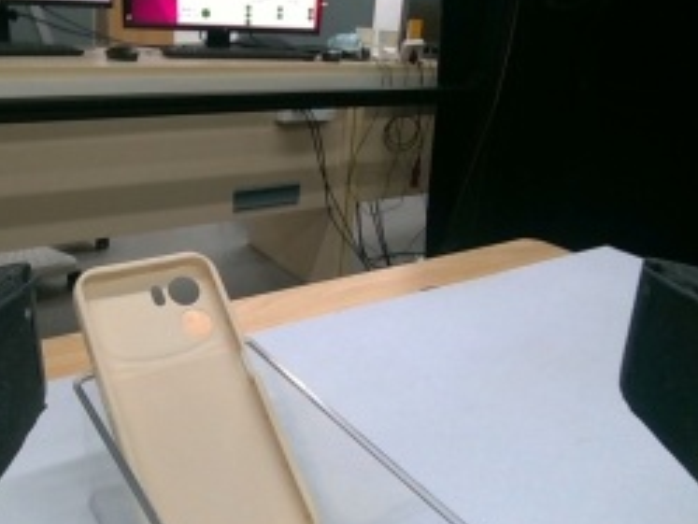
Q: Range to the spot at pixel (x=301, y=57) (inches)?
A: 70.9
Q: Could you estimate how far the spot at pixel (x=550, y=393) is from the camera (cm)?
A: 46.0
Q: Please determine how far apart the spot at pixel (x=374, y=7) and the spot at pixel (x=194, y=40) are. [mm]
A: 2674
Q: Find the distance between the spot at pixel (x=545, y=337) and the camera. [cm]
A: 54.0
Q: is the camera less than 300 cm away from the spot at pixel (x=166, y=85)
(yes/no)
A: yes
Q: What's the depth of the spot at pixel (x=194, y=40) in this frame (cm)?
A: 182.1
